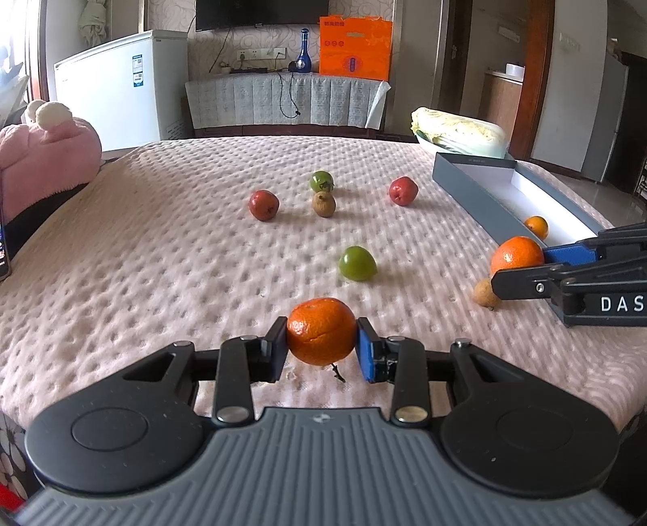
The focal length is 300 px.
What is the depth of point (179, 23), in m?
1.555
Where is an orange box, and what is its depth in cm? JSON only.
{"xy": [356, 46], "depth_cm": 142.6}
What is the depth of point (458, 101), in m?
3.002
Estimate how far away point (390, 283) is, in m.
0.242
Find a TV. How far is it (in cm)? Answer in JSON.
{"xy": [212, 13], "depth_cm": 149.9}
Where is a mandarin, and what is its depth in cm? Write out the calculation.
Position in the image: (322, 325)
Edges: (318, 298), (324, 365)
Apparent span = √((324 - 318)² + (365 - 298)²) = 67 px
Real span ≈ 3.2 cm
Distance = focal length × real span / apparent span = 300 × 3.2 / 67 = 14.3 cm
